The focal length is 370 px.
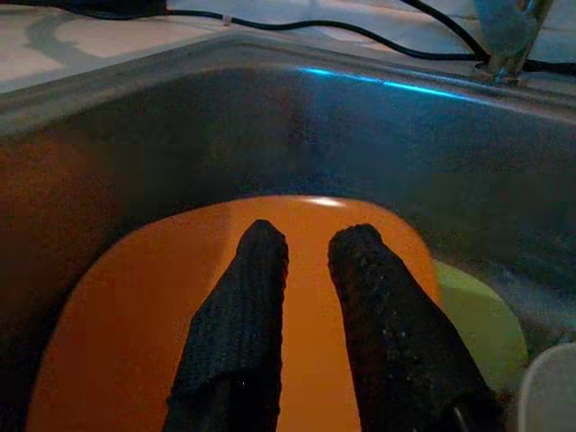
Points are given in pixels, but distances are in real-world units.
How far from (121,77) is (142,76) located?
0.015 metres

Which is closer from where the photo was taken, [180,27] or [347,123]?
[347,123]

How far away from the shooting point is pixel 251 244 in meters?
0.088

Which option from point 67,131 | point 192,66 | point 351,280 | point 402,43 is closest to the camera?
point 351,280

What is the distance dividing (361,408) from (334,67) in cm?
30.5

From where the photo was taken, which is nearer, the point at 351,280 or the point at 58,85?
the point at 351,280

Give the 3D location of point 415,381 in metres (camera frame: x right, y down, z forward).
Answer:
(0.020, 0.027, 0.057)

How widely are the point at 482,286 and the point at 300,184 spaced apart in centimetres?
19.9

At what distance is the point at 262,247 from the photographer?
0.284 feet

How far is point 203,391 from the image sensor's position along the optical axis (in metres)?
0.056

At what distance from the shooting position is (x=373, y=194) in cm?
35.1

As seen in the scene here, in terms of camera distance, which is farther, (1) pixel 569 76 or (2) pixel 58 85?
(1) pixel 569 76

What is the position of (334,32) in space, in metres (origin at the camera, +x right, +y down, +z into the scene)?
(0.050, -0.191, 0.383)

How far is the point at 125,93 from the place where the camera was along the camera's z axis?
254 millimetres

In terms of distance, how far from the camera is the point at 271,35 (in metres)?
0.376

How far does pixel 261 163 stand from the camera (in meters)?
0.356

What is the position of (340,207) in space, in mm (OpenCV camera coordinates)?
(41, -3, 276)

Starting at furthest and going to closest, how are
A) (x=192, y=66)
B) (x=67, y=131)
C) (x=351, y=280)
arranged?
(x=192, y=66)
(x=67, y=131)
(x=351, y=280)

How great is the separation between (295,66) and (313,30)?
0.317ft

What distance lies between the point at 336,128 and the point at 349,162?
0.035m

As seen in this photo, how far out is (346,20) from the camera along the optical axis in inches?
14.72

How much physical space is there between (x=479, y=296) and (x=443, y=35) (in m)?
0.245

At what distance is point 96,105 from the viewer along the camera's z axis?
237 millimetres
